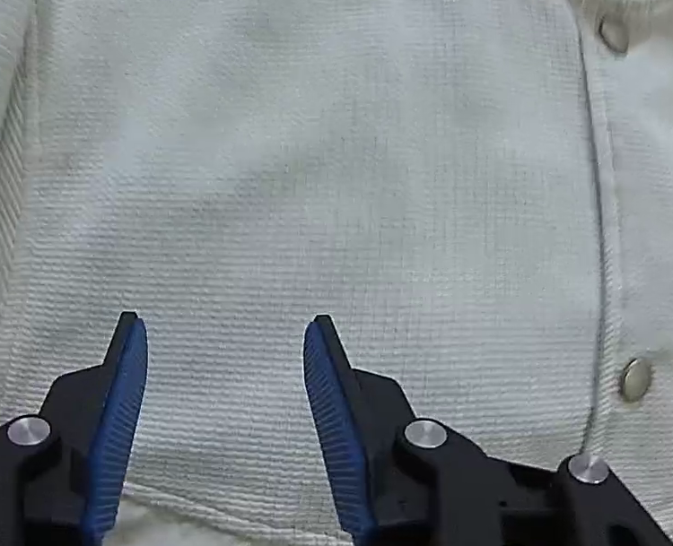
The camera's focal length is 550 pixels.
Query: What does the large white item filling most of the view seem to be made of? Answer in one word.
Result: Fabric
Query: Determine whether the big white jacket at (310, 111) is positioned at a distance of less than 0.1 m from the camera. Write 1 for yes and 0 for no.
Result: 0
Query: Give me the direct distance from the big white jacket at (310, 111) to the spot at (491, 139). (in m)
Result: 0.072 m
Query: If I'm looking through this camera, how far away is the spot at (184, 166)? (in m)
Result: 0.192 m
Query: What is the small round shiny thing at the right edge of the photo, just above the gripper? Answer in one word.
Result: Button
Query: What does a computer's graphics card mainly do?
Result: It mainly produces the images that are shown on the screen.
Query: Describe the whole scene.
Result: A white, ribbed piece of clothing is spread out and fills nearly all of the view, with a front seam and round fasteners on the right. Two black gripper fingers with blue ridged pads reach in from the bottom, with nothing held between them.
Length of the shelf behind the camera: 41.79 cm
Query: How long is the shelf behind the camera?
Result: The shelf behind the camera is 41.79 cm long.
